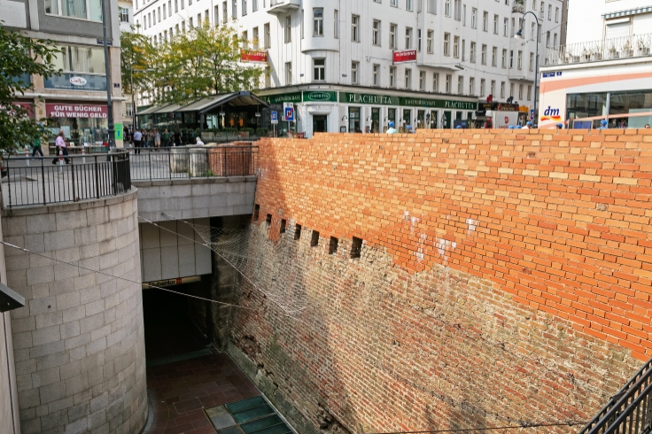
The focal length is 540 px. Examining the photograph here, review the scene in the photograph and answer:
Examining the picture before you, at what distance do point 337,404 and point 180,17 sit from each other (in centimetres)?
4523

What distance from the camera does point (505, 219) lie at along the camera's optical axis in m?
7.50

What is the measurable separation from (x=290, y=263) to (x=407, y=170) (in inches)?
197

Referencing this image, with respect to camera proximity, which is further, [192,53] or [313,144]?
[192,53]

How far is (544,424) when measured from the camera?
22.2 ft

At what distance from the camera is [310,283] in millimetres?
12321

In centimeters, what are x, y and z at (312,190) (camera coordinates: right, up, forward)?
(-31, 59, 1241)

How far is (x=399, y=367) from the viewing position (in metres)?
9.45

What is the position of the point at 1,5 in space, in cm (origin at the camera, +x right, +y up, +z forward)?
(-1390, 904, 2391)

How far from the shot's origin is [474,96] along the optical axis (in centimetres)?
4385

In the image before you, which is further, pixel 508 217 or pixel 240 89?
pixel 240 89

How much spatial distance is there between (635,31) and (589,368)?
808 inches

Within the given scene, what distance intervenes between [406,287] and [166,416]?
7.57 meters

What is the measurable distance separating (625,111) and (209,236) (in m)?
16.4

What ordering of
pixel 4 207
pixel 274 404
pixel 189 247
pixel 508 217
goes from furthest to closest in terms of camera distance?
1. pixel 189 247
2. pixel 274 404
3. pixel 4 207
4. pixel 508 217

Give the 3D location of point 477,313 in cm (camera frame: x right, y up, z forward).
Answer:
(225, -142, 794)

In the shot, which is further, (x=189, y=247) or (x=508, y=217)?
(x=189, y=247)

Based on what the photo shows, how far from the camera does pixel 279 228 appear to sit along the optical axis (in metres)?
14.0

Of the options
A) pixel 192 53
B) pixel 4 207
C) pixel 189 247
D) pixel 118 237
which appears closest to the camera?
pixel 4 207

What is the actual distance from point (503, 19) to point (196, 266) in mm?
40587

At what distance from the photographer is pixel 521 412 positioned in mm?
7202

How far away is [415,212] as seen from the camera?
30.0 feet

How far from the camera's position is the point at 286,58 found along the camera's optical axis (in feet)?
119
